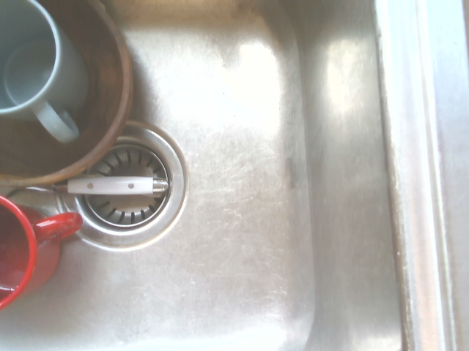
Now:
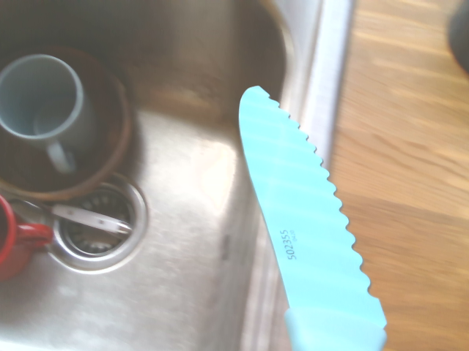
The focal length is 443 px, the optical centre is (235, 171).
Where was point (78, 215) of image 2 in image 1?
[100, 186]
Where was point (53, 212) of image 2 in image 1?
[70, 191]
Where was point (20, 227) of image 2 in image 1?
[38, 225]
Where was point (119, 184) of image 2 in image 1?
[135, 134]
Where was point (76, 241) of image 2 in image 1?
[107, 214]
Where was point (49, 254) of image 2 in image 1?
[83, 240]
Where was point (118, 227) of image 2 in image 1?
[152, 186]
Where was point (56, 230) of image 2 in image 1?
[79, 210]
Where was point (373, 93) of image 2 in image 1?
out of view
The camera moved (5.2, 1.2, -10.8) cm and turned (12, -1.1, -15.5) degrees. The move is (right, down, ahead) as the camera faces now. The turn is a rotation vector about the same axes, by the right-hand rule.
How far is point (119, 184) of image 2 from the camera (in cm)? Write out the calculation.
Same point in image 1: (135, 134)
Lens distortion: small
Corrected for the turn = (135, 134) rotated by (-12, 1.1, 15.5) degrees = (145, 202)
Parallax in x = 145 − 119 = 26 px
Pixels from centre = 145 − 235 = -90 px
Depth = (focal length × move right − pixels from centre × move ahead) ÷ parallax = (443 × 5.2 − (-90) × (-10.8)) ÷ 26 = (2303.6 − 972) ÷ 26 = 1331.6 ÷ 26 = 51.2 cm
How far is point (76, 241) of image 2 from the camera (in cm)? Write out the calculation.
Same point in image 1: (107, 214)
Lens distortion: small
Corrected for the turn = (107, 214) rotated by (-12, 1.1, 15.5) degrees = (92, 273)
Parallax in y = 273 − 241 = 32 px
Pixels from centre = 273 − 171 = 102 px
Depth = (focal length × move down − pixels from centre × move ahead) ÷ parallax = (443 × 1.2 − 102 × (-10.8)) ÷ 32 = (531.6 − (-1101.6)) ÷ 32 = 1633.2 ÷ 32 = 51.0 cm
